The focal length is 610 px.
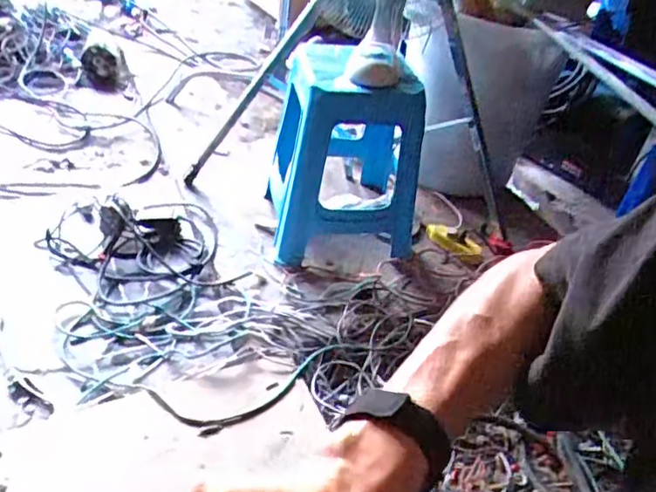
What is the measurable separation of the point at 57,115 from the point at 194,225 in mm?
908

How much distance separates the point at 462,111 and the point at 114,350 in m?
1.095

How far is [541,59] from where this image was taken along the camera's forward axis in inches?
64.23

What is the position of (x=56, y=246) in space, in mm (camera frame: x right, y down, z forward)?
(-715, 1, 1597)

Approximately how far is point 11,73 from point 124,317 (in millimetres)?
1520

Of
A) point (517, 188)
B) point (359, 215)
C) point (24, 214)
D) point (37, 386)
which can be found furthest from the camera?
point (517, 188)

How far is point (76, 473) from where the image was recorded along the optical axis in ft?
3.587

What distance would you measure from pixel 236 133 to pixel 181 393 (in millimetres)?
1121

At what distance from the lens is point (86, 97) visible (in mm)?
2333

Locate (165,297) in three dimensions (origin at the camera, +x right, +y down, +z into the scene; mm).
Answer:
(-394, 126, 1472)

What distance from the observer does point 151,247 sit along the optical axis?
1585 mm

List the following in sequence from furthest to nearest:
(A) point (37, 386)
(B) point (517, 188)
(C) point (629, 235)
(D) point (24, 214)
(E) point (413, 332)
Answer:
(B) point (517, 188), (D) point (24, 214), (E) point (413, 332), (A) point (37, 386), (C) point (629, 235)

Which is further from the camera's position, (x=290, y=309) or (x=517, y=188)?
(x=517, y=188)

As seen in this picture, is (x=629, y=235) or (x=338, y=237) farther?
(x=338, y=237)

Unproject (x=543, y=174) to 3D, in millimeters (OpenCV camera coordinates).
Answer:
(744, -245, 2093)

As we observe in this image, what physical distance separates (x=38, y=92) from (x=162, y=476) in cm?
172.1

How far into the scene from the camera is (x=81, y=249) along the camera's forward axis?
1.605 meters

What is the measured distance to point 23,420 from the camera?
1185 mm

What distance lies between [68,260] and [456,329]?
139.4 cm

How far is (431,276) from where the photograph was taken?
158.7 cm

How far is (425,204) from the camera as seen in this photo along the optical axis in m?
1.891

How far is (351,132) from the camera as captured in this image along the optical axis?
5.988ft

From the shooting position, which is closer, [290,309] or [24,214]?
[290,309]
